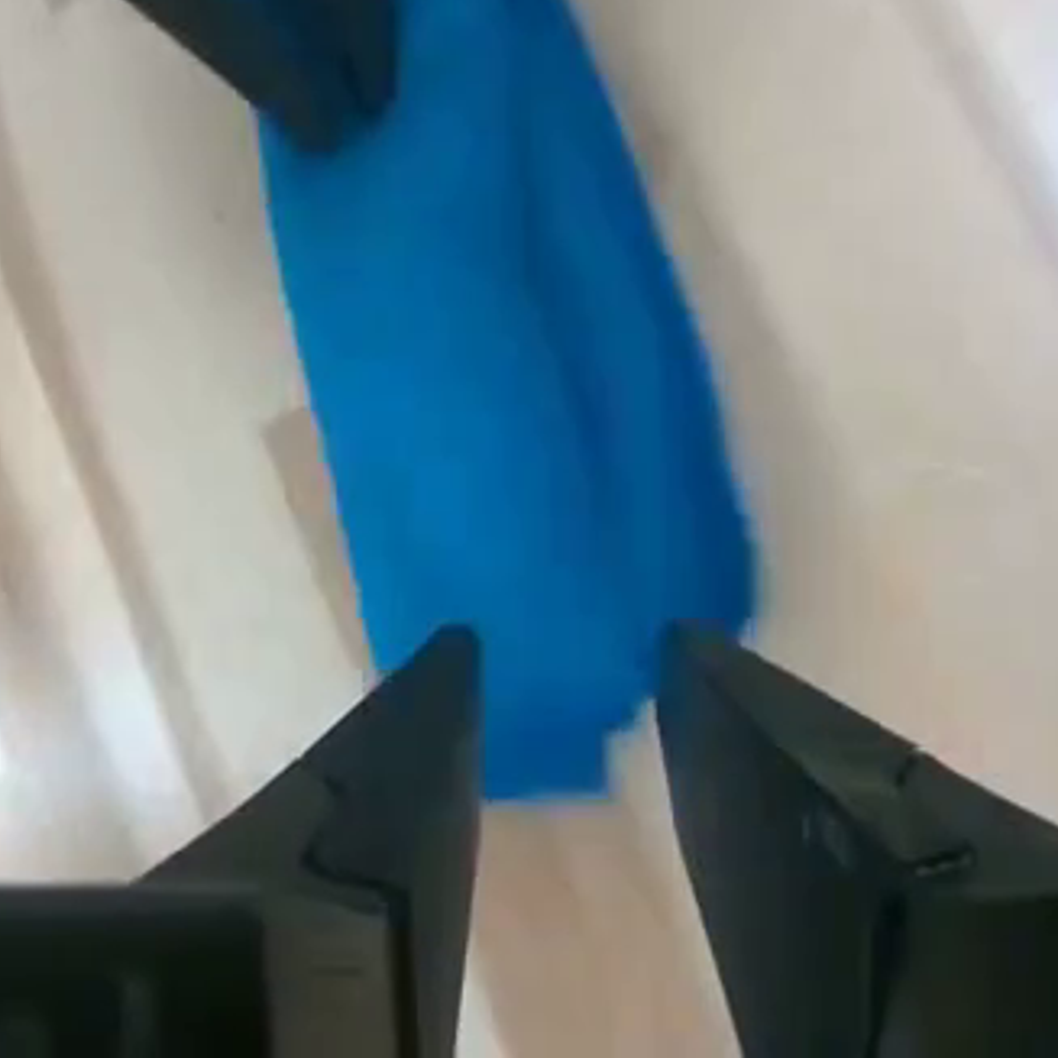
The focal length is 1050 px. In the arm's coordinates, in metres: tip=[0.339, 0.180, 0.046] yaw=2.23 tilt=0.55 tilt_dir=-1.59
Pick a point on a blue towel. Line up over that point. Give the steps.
Blue towel: at (506, 363)
Going straight down, the gripper lands at: (682, 597)
Offset right in the image ~ -0.026 m
Offset up in the image ~ 0.035 m
Image right, in the arm's axes = (cos(yaw), sin(yaw)) = (cos(2.23), sin(2.23)) = (-0.612, 0.790)
Image up, in the arm's axes = (-sin(yaw), cos(yaw)) = (-0.790, -0.612)
Move = offset right * image right + offset up * image up = -0.026 * (-0.612, 0.790) + 0.035 * (-0.790, -0.612) = (-0.012, -0.042) m
Goal = tip + move = (0.339, 0.180) + (-0.012, -0.042) = (0.327, 0.138) m
Distance to move = sqrt((-0.012)**2 + (-0.042)**2) = 0.044 m
Already lined up (within 0.02 m)? 0.044 >= 0.02, so no
